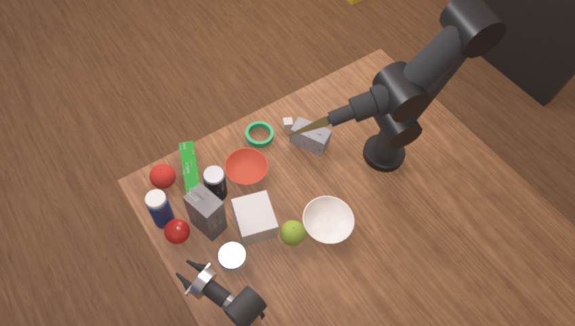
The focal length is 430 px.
- Which sits in front relative to the camera, the can at (232, 257) or pixel (444, 39)? Answer in a sentence.
- In the depth comparison of the can at (232, 257) and pixel (444, 39), the closer one is pixel (444, 39).
- What distance is the box at (254, 218) from the camera at (feet)? Round it. Tell me briefly.
- The box at (254, 218) is at a depth of 4 feet.
- Distance from the can at (232, 257) to the bowl at (328, 219) (feet)? Round it. Answer in a sentence.
- A string stretched from the bowl at (328, 219) to the can at (232, 257) would measure 1 foot.
- Compute the depth of the bowl at (328, 219) in camera coordinates. Answer in feet. Round it. Tell me briefly.
- The scene depth at the bowl at (328, 219) is 4 feet.
- With pixel (358, 119) as zero, what's the depth of pixel (55, 284) (feet)? Round it. Tell me briefly.
- The extra depth of pixel (55, 284) over pixel (358, 119) is 2 feet.
